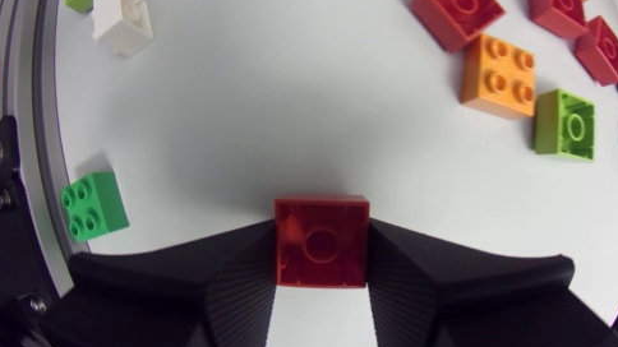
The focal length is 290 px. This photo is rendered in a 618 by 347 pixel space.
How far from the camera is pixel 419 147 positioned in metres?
0.123

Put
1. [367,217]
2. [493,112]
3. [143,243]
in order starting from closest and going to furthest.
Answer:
[367,217], [493,112], [143,243]

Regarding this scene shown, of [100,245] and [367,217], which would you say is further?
[100,245]

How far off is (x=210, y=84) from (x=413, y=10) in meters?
0.106

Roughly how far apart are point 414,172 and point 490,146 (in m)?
0.042

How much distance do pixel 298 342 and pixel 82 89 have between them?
19.4 centimetres

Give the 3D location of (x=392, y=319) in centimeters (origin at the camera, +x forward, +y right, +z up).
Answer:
(6.5, 2.1, -3.8)

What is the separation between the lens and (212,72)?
12.9 centimetres

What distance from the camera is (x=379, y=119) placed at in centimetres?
12.4

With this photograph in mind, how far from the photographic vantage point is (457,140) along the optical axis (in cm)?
12.1

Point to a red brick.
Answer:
(321, 240)

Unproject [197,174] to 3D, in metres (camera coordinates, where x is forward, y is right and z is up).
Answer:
(0.132, -0.053, -0.001)

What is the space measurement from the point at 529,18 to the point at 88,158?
0.273 m

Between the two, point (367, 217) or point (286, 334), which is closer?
point (367, 217)

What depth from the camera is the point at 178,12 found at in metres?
0.130

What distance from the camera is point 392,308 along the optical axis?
0.218 feet

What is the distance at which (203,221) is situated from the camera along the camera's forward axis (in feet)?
0.435

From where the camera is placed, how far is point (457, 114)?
0.396 ft
